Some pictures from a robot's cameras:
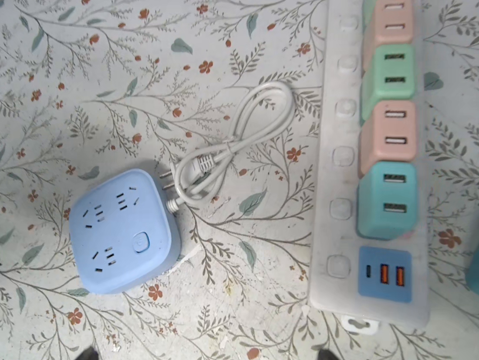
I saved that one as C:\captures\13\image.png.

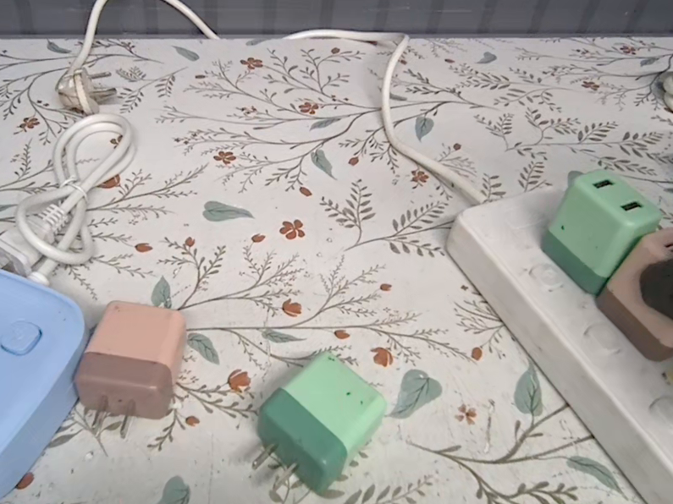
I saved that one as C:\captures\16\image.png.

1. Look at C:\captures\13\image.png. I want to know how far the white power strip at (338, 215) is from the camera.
The distance between the camera and the white power strip at (338, 215) comes out to 228 millimeters.
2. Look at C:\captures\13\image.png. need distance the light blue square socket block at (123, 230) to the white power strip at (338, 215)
In the real scene, the light blue square socket block at (123, 230) and the white power strip at (338, 215) are separated by 187 millimeters, point to point.
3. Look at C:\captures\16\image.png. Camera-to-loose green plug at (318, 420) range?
Seen from the camera, the loose green plug at (318, 420) lies at a depth of 248 millimeters.
